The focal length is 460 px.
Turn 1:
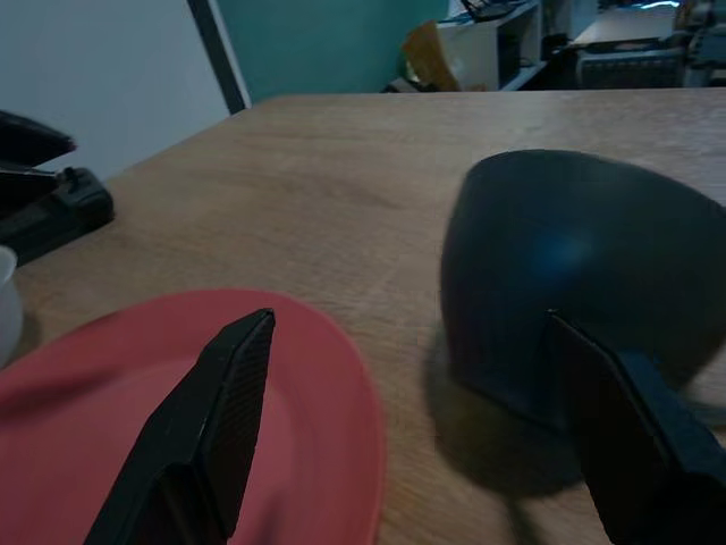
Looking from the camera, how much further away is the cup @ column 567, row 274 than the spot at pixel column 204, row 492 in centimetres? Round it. Looks like 4 centimeters.
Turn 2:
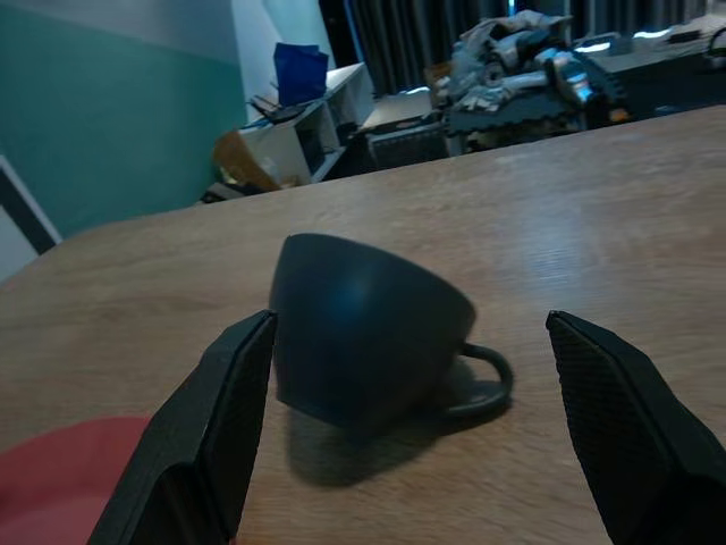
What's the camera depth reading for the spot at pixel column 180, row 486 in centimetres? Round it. The depth is 7 centimeters.
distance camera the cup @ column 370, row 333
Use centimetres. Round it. It's roughly 17 centimeters from the lens.
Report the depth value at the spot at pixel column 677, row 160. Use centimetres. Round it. Close to 32 centimeters.
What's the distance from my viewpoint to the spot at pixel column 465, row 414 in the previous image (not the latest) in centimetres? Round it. It's 16 centimeters away.
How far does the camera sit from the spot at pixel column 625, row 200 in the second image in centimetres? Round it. It's 30 centimeters away.
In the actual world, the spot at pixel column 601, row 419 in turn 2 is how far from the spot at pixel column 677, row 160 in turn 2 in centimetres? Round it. About 32 centimeters, straight-line.
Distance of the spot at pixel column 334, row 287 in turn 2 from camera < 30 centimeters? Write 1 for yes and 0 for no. 1
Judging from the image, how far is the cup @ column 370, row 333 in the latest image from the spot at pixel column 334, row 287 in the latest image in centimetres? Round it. Estimated: 2 centimeters.
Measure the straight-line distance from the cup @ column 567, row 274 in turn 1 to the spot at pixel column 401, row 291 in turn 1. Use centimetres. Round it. Roughly 12 centimeters in a straight line.
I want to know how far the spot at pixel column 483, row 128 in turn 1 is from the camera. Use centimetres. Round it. It's about 37 centimeters away.
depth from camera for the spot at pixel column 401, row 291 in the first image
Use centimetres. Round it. The spot at pixel column 401, row 291 in the first image sits about 22 centimeters away.
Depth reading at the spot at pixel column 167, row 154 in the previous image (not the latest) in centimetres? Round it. It's about 52 centimeters away.
